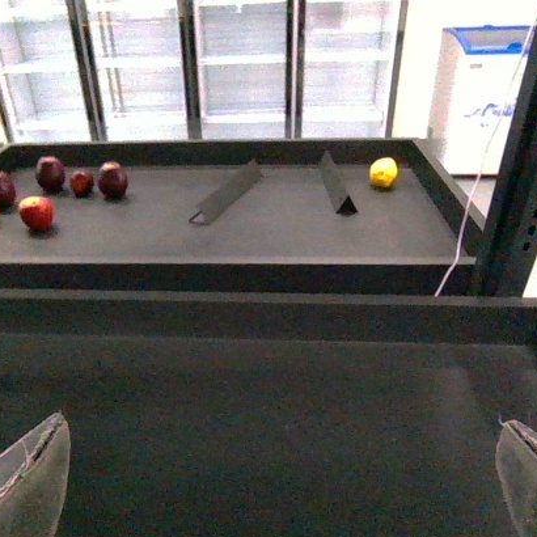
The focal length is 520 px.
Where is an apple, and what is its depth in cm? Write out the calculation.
Location: (49, 166)
Endpoints: (50, 156), (50, 193)
Span in the image = 193 - 156 = 37 px
True span: about 9.6 cm
Depth = focal length * true span / span in the image = 520 * 9.6 / 37 = 134.9 cm
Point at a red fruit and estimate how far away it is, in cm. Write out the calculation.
Location: (34, 208)
Endpoints: (20, 214), (53, 214)
Span in the image = 53 - 20 = 33 px
True span: about 7.2 cm
Depth = focal length * true span / span in the image = 520 * 7.2 / 33 = 113.5 cm
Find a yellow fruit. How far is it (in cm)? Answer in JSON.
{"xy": [384, 169], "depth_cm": 133.8}
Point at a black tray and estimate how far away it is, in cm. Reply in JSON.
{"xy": [275, 445], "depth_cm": 62.8}
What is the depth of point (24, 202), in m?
1.18
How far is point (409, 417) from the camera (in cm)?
66.2
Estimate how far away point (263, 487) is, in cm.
57.6
